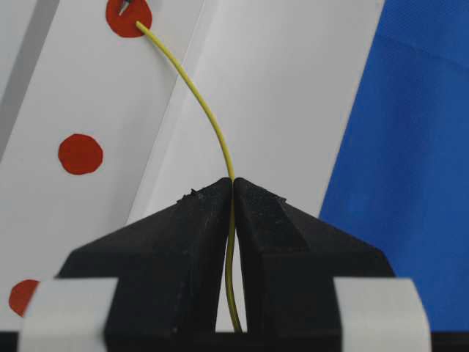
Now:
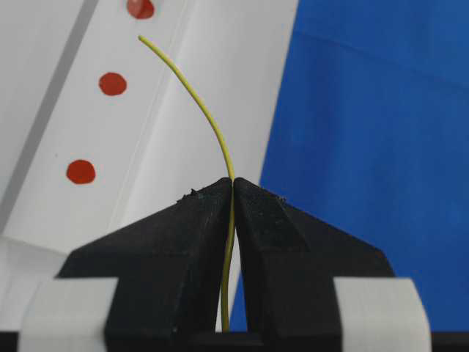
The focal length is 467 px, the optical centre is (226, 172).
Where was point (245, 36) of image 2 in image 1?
[301, 46]
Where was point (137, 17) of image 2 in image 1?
[123, 34]
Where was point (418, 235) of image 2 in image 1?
out of view
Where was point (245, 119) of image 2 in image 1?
[287, 185]
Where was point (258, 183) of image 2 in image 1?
hidden
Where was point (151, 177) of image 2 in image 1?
hidden
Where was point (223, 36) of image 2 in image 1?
[266, 46]
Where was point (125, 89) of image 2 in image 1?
[101, 162]
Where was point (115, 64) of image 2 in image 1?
[85, 118]
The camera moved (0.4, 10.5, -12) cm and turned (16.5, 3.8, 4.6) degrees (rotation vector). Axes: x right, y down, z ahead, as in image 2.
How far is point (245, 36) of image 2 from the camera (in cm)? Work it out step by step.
Match in image 1: (301, 46)
Lens distortion: small
Corrected for the turn = (301, 46) rotated by (-16.5, -3.8, -4.6) degrees = (263, 180)
Parallax in y = 180 − 36 = 144 px
Pixels from centre = 180 − 172 = 8 px
Depth = (focal length × move down − pixels from centre × move ahead) ÷ parallax = (467 × 10.5 − 8 × (-12)) ÷ 144 = (4903.5 − (-96)) ÷ 144 = 4999.5 ÷ 144 = 34.7 cm
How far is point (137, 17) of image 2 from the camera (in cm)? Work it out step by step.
Match in image 1: (123, 34)
Lens distortion: small
Corrected for the turn = (123, 34) rotated by (-16.5, -3.8, -4.6) degrees = (89, 181)
Parallax in y = 181 − 17 = 164 px
Pixels from centre = 181 − 172 = 9 px
Depth = (focal length × move down − pixels from centre × move ahead) ÷ parallax = (467 × 10.5 − 9 × (-12)) ÷ 164 = (4903.5 − (-108)) ÷ 164 = 5011.5 ÷ 164 = 30.6 cm
